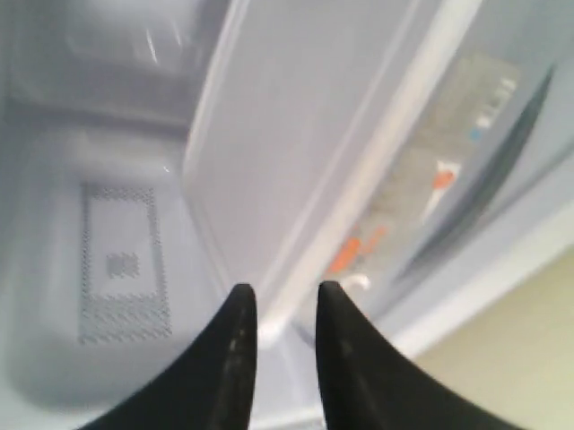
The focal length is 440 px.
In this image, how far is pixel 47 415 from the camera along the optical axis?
206 millimetres

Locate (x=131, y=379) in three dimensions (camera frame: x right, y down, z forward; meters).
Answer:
(-0.082, 0.097, 0.236)

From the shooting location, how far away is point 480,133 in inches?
6.48

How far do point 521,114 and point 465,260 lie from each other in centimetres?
5.8

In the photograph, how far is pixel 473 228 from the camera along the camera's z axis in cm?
17.0

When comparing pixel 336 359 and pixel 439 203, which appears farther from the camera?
pixel 439 203

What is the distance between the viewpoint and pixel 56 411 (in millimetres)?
209

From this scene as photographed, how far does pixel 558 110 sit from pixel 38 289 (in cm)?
26.5

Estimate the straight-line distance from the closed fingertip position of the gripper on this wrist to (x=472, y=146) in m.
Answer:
0.099

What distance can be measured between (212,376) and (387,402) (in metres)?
0.028

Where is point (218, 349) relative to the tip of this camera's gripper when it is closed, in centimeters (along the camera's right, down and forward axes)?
(-1.2, -0.3, -3.8)

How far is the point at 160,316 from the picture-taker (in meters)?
0.269

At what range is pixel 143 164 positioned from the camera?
1.191 feet

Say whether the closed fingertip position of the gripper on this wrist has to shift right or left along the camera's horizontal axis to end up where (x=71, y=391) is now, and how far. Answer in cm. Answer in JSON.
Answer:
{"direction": "left", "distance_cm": 10.5}

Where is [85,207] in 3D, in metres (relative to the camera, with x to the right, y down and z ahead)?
(-0.139, 0.007, 0.310)

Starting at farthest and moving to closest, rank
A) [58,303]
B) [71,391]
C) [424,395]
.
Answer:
1. [58,303]
2. [71,391]
3. [424,395]

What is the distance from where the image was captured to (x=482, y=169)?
0.166 metres

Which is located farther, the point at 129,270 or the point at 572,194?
the point at 129,270

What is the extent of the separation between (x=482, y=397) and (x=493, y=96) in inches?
5.86

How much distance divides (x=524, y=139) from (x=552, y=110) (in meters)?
0.013

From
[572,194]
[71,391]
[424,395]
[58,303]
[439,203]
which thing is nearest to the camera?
[424,395]

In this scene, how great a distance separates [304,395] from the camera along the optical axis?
24.7 cm

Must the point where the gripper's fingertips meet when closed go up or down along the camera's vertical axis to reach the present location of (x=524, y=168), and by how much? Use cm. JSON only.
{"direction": "up", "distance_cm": 4.1}

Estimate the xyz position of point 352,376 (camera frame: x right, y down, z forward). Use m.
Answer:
(0.011, 0.030, 0.074)

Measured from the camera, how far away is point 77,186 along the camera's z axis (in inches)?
12.62

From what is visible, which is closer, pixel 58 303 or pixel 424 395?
pixel 424 395
